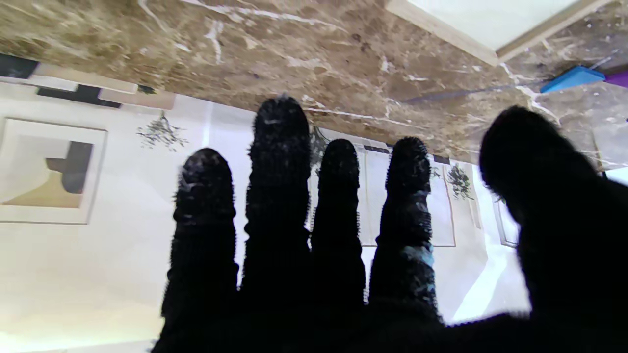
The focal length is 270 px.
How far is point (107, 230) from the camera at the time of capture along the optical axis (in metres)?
0.303

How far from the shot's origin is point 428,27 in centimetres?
25.8

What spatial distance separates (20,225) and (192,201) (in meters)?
0.321

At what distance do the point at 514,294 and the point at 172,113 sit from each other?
829 millimetres

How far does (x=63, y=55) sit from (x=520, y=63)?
54.4 cm

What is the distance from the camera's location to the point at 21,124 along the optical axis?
29.0 centimetres

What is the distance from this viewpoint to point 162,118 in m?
0.360

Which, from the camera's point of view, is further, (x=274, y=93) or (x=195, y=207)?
(x=274, y=93)

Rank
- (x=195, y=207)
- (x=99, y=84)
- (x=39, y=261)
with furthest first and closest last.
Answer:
(x=99, y=84)
(x=39, y=261)
(x=195, y=207)

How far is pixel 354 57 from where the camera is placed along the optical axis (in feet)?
1.014

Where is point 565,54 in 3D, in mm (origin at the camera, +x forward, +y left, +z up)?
(284, -271, 129)

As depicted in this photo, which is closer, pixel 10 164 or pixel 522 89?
pixel 10 164

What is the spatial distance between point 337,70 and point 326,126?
0.143 meters

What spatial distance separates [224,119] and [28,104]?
0.216 meters

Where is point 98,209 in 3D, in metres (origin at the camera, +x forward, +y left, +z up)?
(0.304, 0.248, -0.042)

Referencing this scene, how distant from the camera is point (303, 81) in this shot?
1.176 ft

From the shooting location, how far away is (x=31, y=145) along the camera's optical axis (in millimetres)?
289

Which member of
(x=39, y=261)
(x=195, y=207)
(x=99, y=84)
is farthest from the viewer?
(x=99, y=84)

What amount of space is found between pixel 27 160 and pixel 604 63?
644 millimetres

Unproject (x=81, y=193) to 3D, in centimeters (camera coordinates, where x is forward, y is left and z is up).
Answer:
(30.0, 26.5, -2.3)

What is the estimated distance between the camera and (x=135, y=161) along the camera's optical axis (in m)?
0.333

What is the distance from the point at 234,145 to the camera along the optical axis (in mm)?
400

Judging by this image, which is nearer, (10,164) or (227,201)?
(227,201)
